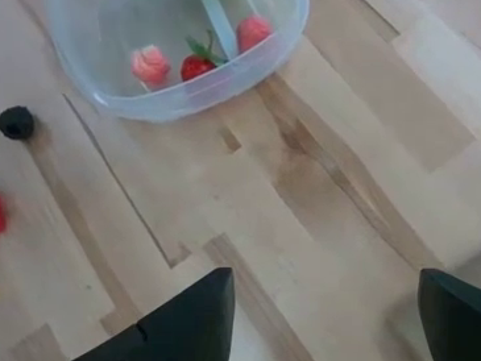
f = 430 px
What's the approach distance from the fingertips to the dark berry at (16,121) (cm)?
21.6 centimetres

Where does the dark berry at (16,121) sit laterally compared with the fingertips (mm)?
215 millimetres to the left

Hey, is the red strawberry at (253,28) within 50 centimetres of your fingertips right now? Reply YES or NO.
YES

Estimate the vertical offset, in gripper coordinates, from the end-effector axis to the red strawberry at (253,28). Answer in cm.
7.4 centimetres up

